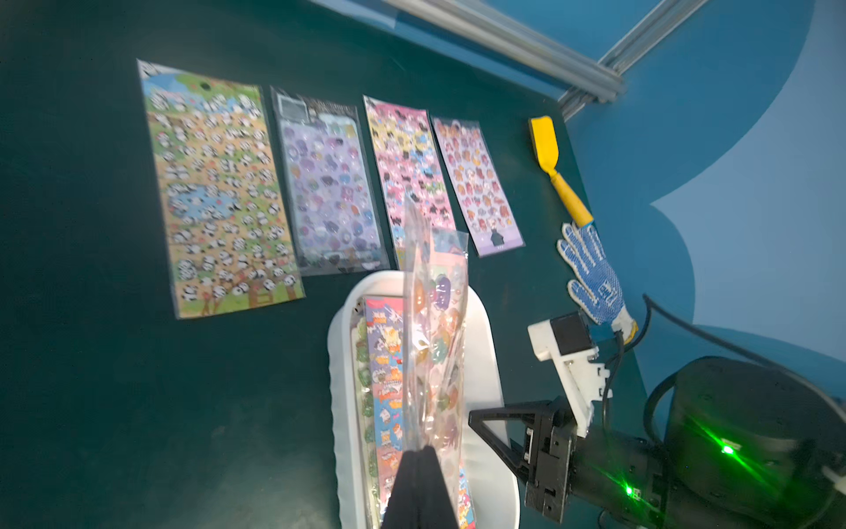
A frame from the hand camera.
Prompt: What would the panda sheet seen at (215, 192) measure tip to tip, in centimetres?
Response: 21.6 cm

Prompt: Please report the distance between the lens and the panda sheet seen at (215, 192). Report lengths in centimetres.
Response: 26.7 cm

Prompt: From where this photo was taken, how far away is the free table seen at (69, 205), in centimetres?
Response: 21.9 cm

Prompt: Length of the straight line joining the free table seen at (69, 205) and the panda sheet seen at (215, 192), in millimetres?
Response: 92 mm

